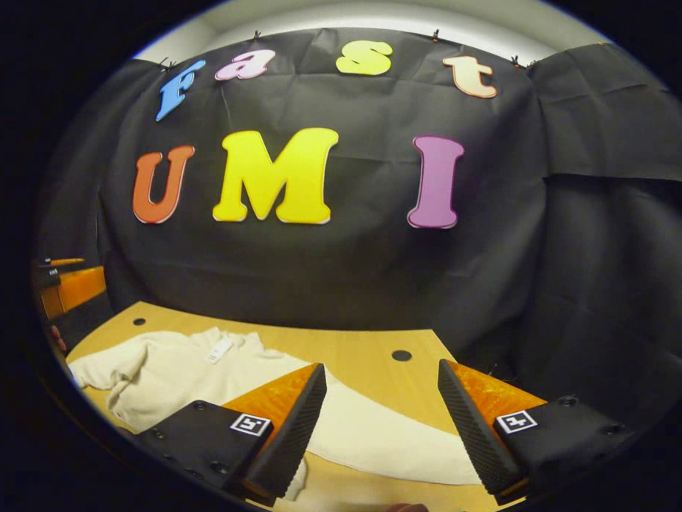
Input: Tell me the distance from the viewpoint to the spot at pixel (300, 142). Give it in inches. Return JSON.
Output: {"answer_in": 24.2}
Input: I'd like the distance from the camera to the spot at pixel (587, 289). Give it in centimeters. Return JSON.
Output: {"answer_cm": 37.9}
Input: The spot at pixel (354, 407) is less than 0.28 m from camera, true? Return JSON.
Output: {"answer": false}
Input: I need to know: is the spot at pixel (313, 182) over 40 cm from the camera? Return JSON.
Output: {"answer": true}
